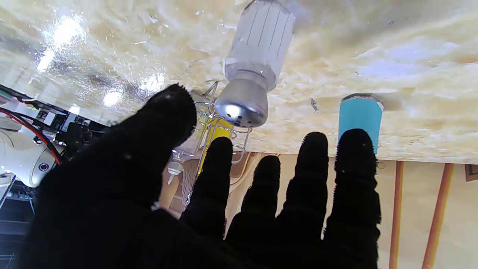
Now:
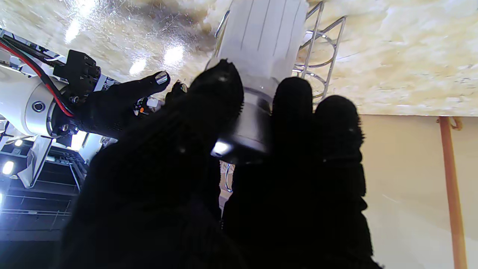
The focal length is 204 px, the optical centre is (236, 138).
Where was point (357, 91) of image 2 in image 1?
[282, 141]
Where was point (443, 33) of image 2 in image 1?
[308, 119]
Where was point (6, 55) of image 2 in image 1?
[20, 124]
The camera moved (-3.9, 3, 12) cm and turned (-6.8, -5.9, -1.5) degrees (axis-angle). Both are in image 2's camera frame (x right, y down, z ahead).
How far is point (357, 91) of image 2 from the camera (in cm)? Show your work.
Match in image 1: (282, 141)
Lens distortion: small
Corrected for the turn = (282, 141) rotated by (6.8, 5.9, 1.5) degrees = (305, 118)
Shift in x = 305 - 357 = -52 px
Pixels from centre = 305 - 236 = 69 px
Depth = (focal length × move right - pixels from centre × move ahead) / shift = (204 × (-3.9) - 69 × 12) / (-52) = (-795.6 - 828) / (-52) = -1623.6 / (-52) = 31.2 cm
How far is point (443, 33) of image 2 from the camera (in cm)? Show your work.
Match in image 1: (308, 119)
Lens distortion: too large to triangulate
Depth by eye ≈ 17.5 cm
